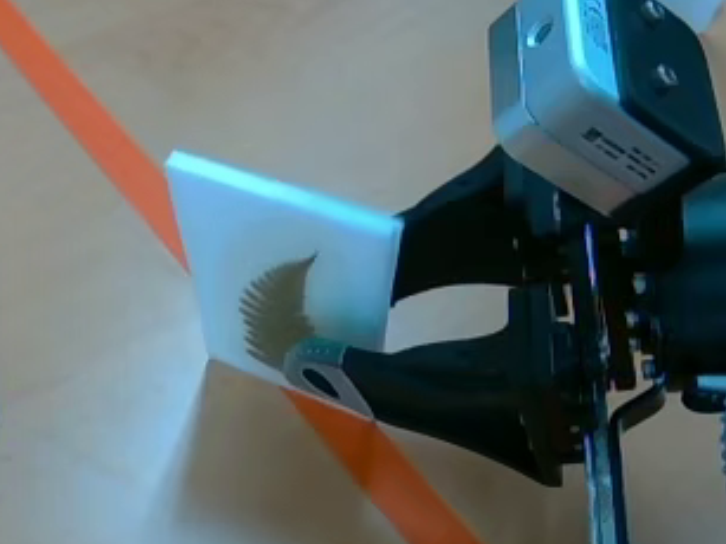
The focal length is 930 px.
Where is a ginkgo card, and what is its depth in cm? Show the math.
Location: (289, 263)
Endpoints: (188, 253), (386, 314)
Size in pixels = sqrt((386 - 188)^2 + (314 - 253)^2) = 207 px
Physical size: about 6.1 cm
Depth = focal length * physical size / size in pixels = 930 * 6.1 / 207 = 27.4 cm
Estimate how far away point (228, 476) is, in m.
0.311
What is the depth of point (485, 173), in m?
0.262
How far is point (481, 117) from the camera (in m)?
0.431
